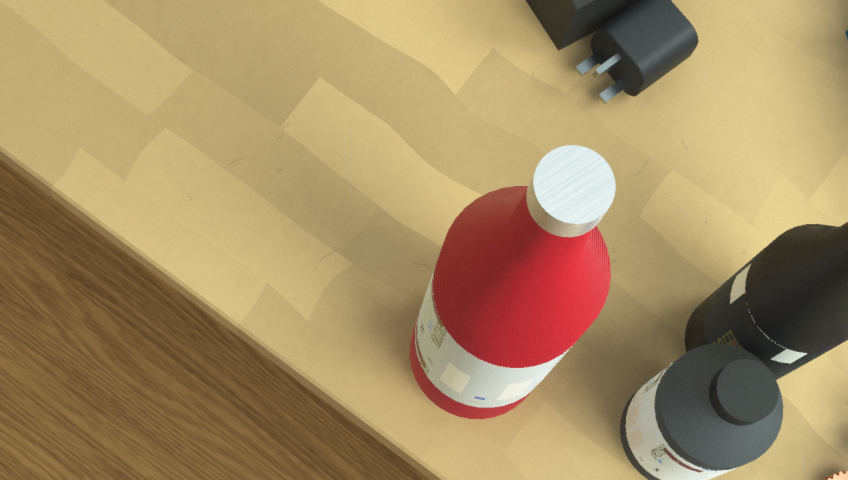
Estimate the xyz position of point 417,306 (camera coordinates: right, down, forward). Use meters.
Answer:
(-0.004, 0.038, 0.791)

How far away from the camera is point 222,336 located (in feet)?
4.85

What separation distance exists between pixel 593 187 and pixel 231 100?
36.9cm

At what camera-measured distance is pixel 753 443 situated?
0.68m

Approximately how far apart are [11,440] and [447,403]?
81.4 cm

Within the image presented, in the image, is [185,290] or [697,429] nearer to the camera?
[697,429]

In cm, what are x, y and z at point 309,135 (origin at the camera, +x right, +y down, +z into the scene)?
(-6.8, -6.2, 81.5)

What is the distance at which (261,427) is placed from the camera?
1.45 metres

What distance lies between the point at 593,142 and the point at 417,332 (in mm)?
181

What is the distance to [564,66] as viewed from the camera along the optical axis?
84.1 cm

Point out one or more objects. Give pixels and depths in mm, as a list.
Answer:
- plug (640, 46): 806 mm

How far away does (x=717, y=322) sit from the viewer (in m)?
0.73

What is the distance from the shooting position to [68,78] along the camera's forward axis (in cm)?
81.2

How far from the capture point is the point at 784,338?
2.200 ft

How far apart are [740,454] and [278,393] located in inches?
33.36

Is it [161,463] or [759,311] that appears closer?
[759,311]

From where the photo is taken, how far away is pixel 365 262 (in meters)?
0.80

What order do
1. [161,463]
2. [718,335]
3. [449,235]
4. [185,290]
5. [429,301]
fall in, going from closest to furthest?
[449,235], [429,301], [718,335], [185,290], [161,463]
